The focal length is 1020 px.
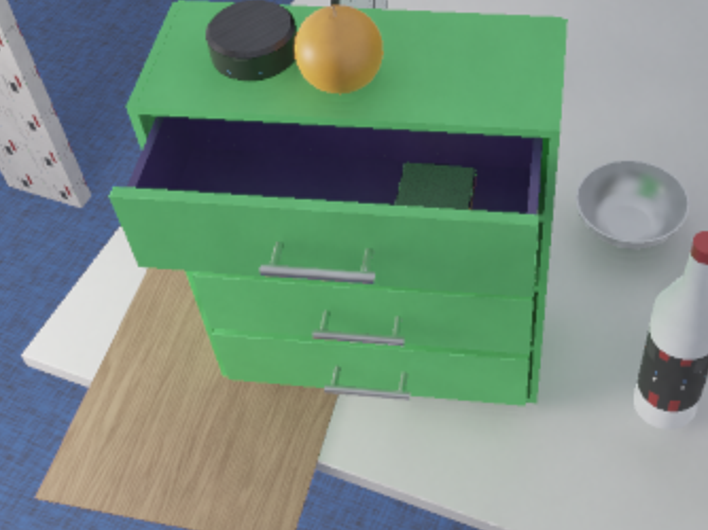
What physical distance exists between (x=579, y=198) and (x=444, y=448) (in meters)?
0.411

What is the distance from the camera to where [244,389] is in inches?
51.00

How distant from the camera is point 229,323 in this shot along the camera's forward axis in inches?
46.97

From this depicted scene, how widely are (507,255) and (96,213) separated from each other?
206.8 centimetres

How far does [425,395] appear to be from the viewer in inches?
49.05

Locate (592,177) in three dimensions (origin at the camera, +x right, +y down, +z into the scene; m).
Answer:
(0.332, -0.123, 1.414)

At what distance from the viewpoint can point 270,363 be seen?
49.11 inches

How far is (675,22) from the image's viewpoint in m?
1.673

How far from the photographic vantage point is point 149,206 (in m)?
0.907

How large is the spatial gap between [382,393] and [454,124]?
15.83 inches

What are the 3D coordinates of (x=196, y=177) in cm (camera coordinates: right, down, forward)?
(-15.9, -8.9, 104.9)

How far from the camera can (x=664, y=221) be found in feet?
4.568

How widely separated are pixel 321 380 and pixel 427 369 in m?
0.140

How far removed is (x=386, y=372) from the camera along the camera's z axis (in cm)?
121.9

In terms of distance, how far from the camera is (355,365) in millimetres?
1220

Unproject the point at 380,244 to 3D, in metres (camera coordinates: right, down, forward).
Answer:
(0.023, -0.017, 0.894)

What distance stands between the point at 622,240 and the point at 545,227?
0.375 m
